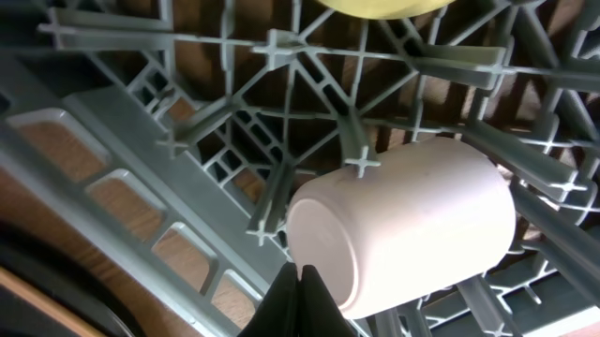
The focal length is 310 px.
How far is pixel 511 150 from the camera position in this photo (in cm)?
14.2

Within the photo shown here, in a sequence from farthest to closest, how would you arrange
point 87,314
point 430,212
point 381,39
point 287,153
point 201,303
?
1. point 87,314
2. point 287,153
3. point 381,39
4. point 201,303
5. point 430,212

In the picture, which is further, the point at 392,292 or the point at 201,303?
the point at 201,303

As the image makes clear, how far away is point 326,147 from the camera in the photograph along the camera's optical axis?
0.198 metres

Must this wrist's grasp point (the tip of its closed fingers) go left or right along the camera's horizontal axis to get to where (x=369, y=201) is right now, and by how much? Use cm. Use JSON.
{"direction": "right", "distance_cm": 2.8}

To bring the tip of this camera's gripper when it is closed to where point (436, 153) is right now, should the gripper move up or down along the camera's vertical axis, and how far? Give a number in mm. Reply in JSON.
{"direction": "up", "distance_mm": 41}

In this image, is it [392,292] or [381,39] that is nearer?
[392,292]

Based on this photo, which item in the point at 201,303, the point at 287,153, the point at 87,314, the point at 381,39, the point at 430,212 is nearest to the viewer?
the point at 430,212

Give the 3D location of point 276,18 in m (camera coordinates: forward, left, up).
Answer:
(0.179, 0.013, 0.088)

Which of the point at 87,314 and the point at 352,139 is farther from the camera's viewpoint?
the point at 87,314

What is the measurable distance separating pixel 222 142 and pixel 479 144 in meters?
0.155

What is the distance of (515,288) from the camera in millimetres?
221

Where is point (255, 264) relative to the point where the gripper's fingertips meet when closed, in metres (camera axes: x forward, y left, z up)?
(0.098, 0.026, -0.026)

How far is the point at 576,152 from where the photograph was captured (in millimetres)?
192

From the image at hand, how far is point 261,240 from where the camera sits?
0.435ft

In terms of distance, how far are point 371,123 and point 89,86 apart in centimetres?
16.7

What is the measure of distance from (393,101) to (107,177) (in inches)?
6.48

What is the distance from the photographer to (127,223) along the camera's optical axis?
0.828 ft

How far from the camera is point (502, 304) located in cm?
22.9

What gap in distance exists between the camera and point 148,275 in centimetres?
13.6

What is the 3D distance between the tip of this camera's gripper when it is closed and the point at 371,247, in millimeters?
33

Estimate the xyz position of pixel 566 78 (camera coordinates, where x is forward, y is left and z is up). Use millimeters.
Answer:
(162, -145, 48)

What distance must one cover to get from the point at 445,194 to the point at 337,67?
98mm

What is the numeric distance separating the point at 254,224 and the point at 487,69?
0.346 ft

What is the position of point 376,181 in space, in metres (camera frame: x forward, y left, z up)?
(0.124, -0.032, -0.006)

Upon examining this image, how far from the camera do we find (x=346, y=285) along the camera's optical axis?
0.117 meters

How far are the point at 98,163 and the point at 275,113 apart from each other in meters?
0.152
